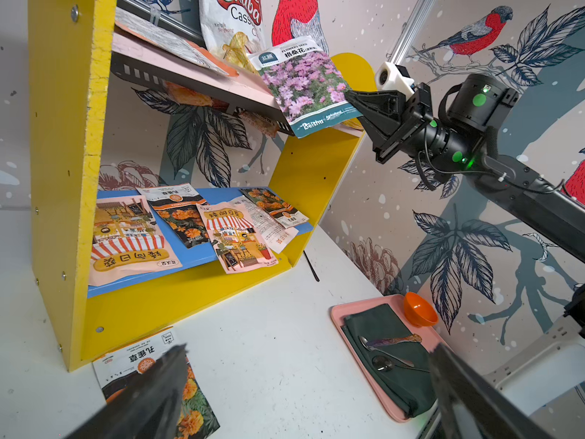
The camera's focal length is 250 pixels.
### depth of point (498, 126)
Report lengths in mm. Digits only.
320

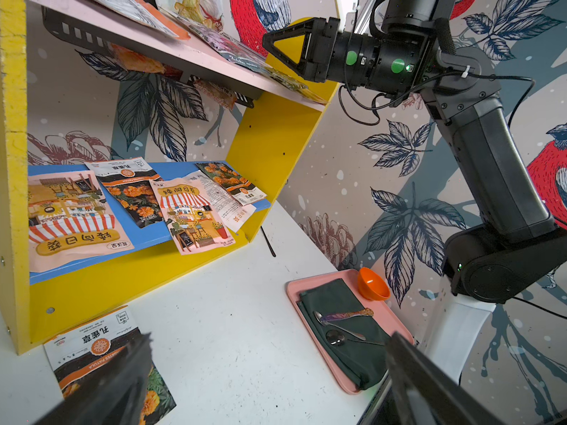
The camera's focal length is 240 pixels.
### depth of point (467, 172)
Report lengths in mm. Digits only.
319

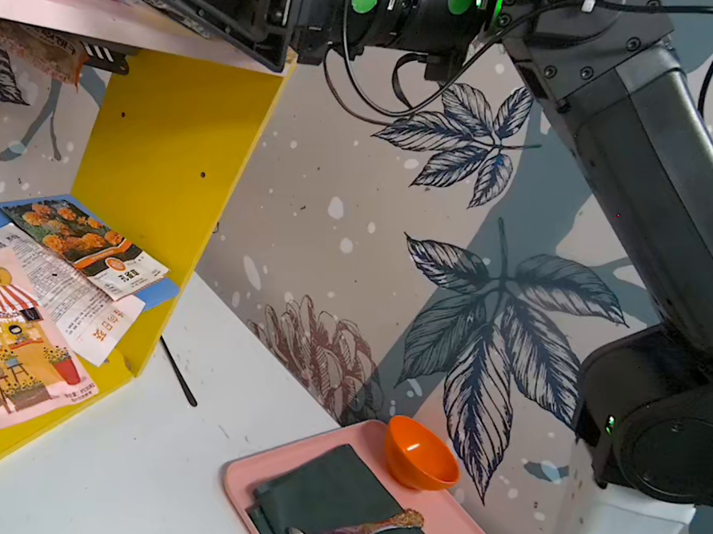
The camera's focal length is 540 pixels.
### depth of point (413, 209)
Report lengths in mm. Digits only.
884

